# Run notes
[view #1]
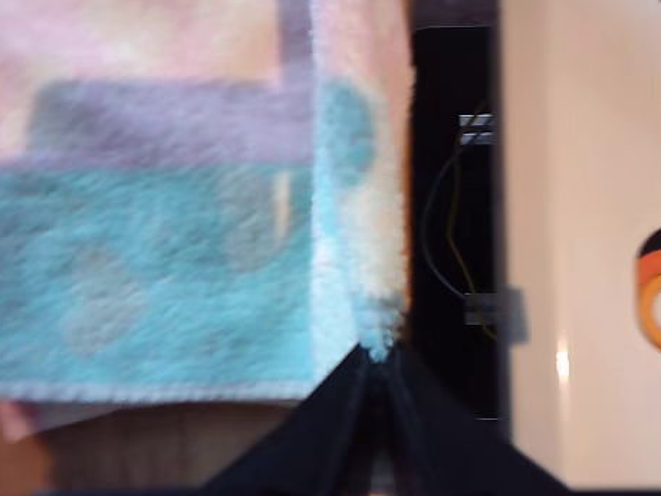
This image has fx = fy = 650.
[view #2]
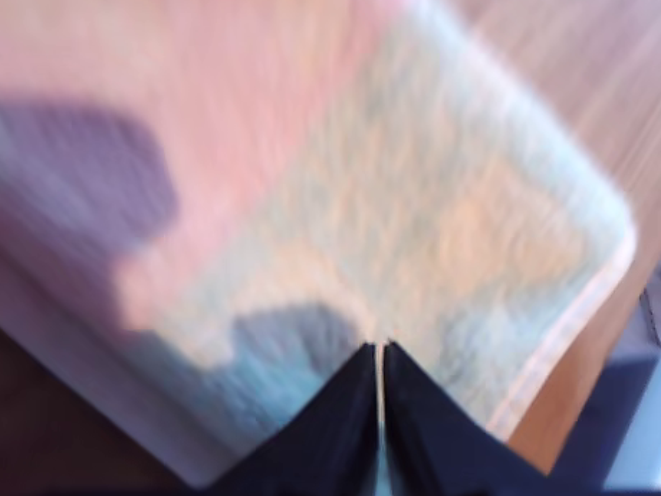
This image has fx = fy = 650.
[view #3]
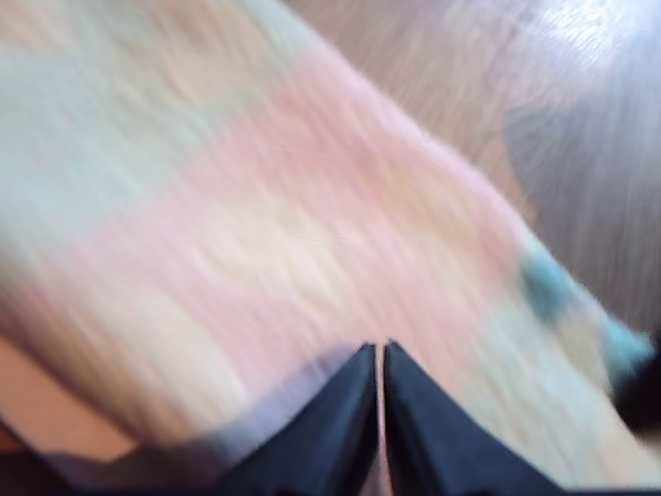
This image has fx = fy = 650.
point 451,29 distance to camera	10 in
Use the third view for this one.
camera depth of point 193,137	6 in
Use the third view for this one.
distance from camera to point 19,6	6 in
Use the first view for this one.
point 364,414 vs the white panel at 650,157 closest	point 364,414
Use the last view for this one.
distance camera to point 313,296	6 in
